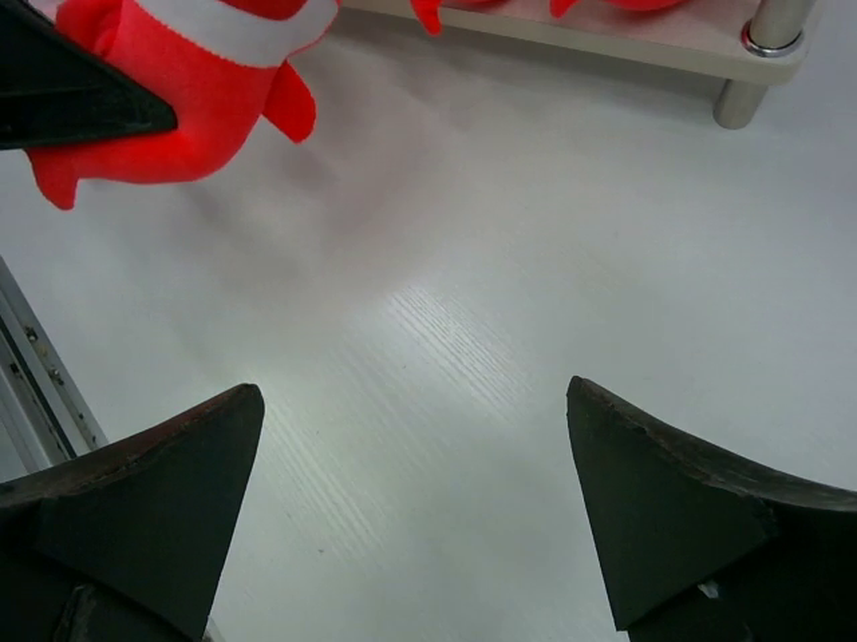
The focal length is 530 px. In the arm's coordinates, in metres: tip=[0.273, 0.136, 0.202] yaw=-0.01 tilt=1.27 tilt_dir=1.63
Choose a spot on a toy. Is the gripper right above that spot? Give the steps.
Toy: pixel (212, 56)
Going straight down, the gripper lands at: (483, 469)
Error right in the image ~ -0.111 m
Error up in the image ~ 0.185 m
Image right, in the arm's axes = (cos(yaw), sin(yaw)) = (cos(-0.01), sin(-0.01)) = (1.000, -0.010)
Image up, in the arm's axes = (-sin(yaw), cos(yaw)) = (0.010, 1.000)
Move = error right * image right + error up * image up = -0.111 * (1.000, -0.010) + 0.185 * (0.010, 1.000) = (-0.109, 0.186) m
New position = tip + move = (0.273, 0.136) + (-0.109, 0.186) = (0.164, 0.322) m
Length of the move = sqrt((-0.109)**2 + 0.186**2) = 0.216 m
Lined up (within 0.02 m)? 0.216 >= 0.02, so no
